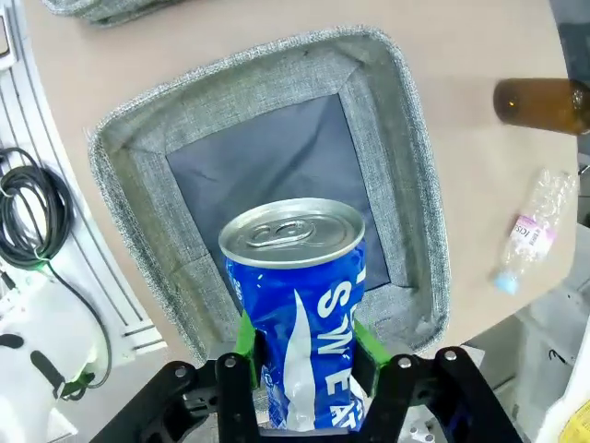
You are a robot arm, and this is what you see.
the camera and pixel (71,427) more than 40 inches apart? No.
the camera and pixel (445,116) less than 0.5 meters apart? Yes.
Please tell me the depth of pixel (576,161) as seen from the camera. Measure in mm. That's 348 millimeters.
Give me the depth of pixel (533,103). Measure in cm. It's about 24.7 centimeters away.
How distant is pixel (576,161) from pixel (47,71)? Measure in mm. About 651 millimeters apart.
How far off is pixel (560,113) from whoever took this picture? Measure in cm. 21.7 centimeters.
